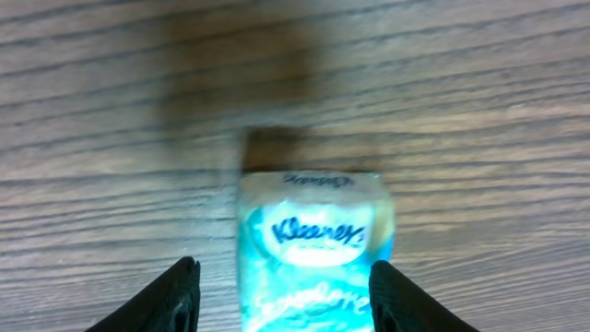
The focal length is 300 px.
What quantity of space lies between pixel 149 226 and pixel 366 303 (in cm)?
8.8

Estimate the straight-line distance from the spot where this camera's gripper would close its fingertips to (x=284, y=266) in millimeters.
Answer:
5

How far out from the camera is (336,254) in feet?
0.320

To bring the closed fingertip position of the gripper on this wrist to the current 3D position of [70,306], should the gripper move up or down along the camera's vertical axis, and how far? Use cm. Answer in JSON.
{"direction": "down", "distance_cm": 3.0}

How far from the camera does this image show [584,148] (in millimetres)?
123

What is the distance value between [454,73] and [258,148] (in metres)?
0.074

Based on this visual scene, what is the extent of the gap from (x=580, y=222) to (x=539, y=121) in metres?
0.065

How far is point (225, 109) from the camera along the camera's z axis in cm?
10.2

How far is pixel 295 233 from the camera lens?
0.095 meters

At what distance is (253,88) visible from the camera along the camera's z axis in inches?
3.95

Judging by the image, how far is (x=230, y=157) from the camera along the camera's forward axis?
11.0cm

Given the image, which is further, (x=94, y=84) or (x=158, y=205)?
(x=158, y=205)

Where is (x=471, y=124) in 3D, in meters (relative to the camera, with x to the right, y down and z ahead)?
(0.068, -0.015, 0.113)

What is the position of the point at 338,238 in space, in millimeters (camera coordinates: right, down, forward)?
(15, 24, 96)

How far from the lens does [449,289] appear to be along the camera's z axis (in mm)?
153

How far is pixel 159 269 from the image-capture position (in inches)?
5.12

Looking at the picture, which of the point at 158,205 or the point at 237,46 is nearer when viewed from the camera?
the point at 237,46

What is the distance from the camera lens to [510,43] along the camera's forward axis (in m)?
0.101

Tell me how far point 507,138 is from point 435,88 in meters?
0.040

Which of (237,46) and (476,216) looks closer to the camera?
(237,46)

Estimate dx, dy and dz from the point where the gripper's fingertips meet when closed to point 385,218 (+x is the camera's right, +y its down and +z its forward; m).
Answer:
(0.032, -0.017, 0.006)

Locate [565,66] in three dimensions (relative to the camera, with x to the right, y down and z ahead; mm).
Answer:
(98, -35, 107)

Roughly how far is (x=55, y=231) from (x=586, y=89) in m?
0.211

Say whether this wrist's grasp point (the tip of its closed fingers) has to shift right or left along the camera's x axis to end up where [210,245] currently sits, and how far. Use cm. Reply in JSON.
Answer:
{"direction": "left", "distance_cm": 3.5}

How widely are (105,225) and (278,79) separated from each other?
0.089 metres
